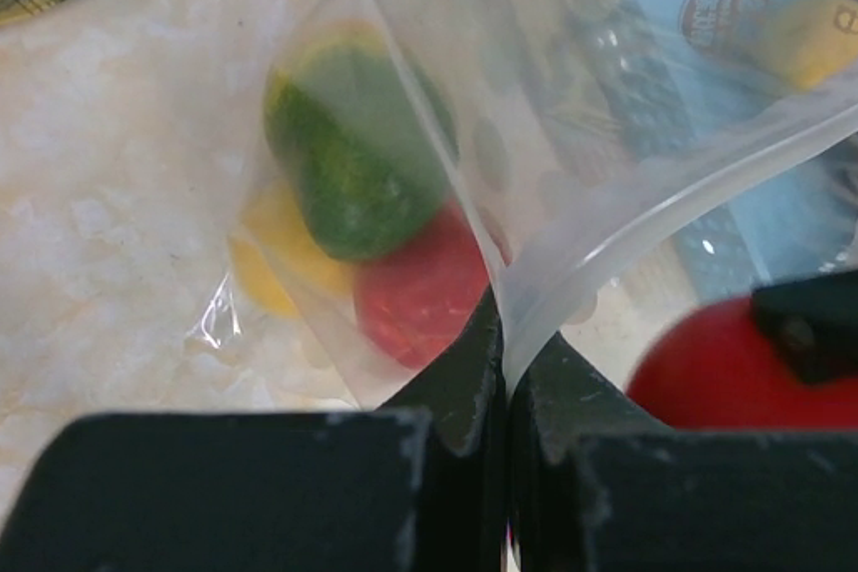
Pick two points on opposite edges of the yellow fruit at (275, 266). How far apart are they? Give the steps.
Real size: about 4.0 cm
Opposite edges: (245, 291), (311, 238)
Size in pixels = sqrt((311 - 245)^2 + (291 - 238)^2) = 85 px
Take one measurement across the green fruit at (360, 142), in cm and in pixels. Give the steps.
Real size: about 6.8 cm
Opposite edges: (286, 177), (414, 117)
Size in pixels = sqrt((414 - 286)^2 + (177 - 117)^2) = 141 px
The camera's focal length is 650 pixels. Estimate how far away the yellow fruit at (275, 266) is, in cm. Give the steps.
Distance from the camera = focal length * real size / size in pixels = 650 * 4.0 / 85 = 30.6 cm
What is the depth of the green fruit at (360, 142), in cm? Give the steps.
Distance from the camera = focal length * real size / size in pixels = 650 * 6.8 / 141 = 31.3 cm
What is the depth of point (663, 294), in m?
0.38
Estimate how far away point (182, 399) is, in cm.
30.1
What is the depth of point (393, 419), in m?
0.04
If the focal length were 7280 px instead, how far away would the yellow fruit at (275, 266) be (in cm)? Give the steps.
Distance from the camera = focal length * real size / size in pixels = 7280 * 4.0 / 85 = 342.6 cm
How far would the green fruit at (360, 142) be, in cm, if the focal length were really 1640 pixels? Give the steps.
Distance from the camera = focal length * real size / size in pixels = 1640 * 6.8 / 141 = 79.1 cm
